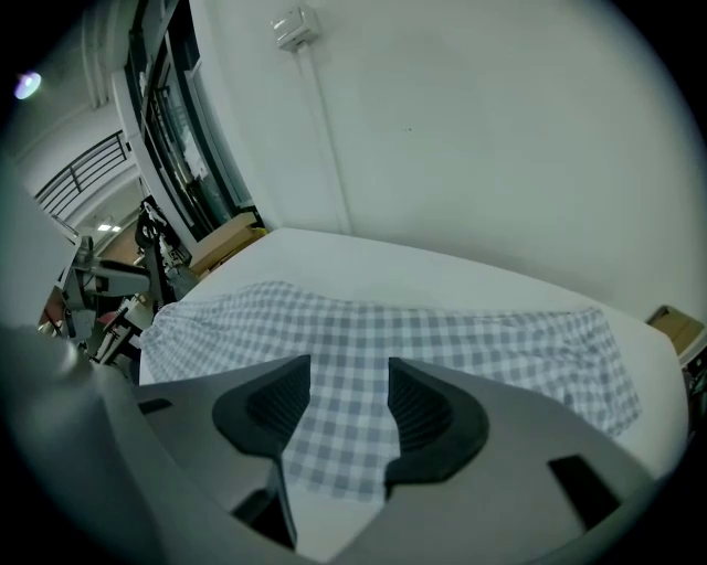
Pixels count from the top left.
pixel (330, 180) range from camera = 37 cm
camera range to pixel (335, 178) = 37 cm
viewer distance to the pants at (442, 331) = 17 cm
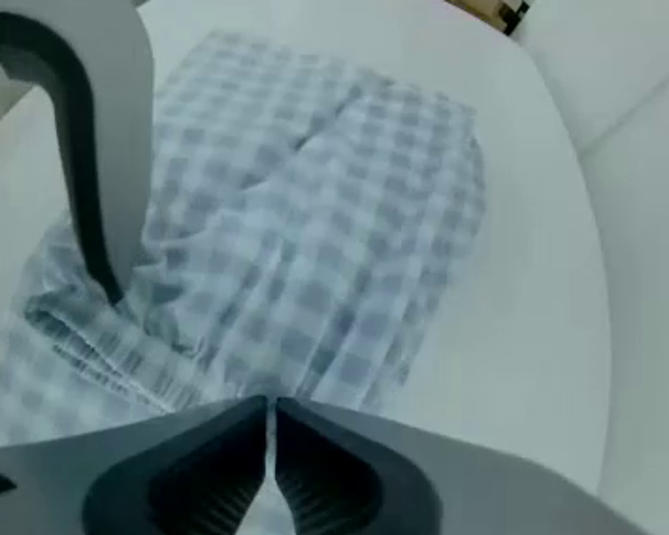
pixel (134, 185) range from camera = 7 cm
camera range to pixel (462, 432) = 15 cm
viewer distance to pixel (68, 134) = 5 cm
